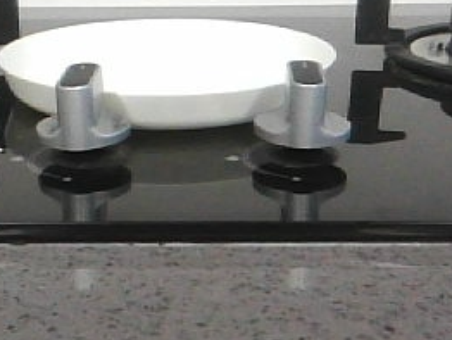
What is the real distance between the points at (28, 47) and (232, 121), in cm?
16.2
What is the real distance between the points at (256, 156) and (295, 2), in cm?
41.6
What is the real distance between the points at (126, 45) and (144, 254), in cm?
27.3
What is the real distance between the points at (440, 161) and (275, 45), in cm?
37.7
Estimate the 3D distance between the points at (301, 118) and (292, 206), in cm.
3.8
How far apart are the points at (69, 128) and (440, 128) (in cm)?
56.6
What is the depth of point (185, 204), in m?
0.86
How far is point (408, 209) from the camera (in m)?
0.85
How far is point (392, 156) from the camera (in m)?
0.83
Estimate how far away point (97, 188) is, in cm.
36.0
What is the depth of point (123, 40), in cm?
54.9
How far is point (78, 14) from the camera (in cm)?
78.8
